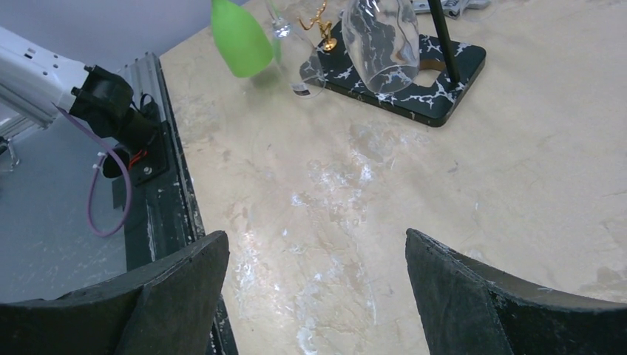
Input: From the camera's point of view, is the point at (171, 238) or the point at (29, 205) farther away? Use a full sentence.
Output: Of the point at (29, 205) and the point at (171, 238), the one with the larger depth is the point at (29, 205).
Input: does the point at (46, 284) sit further than 30 cm away from the lens
Return a boolean.
Output: True
Input: From this vantage point, how far off is the black rail at pixel (151, 184)? A rough figure will do. Use a full sentence.
Output: The black rail at pixel (151, 184) has a depth from the camera of 55 cm.
Input: What depth does the camera see the point at (294, 335) at? A rough figure will do. Use a full sentence.
Output: Seen from the camera, the point at (294, 335) lies at a depth of 36 cm.
Input: Can you estimate how far the point at (475, 135) is from the black rail at pixel (151, 184)? A rough figure will do. Use a full sentence.
Output: The point at (475, 135) lies at a distance from the black rail at pixel (151, 184) of about 51 cm.
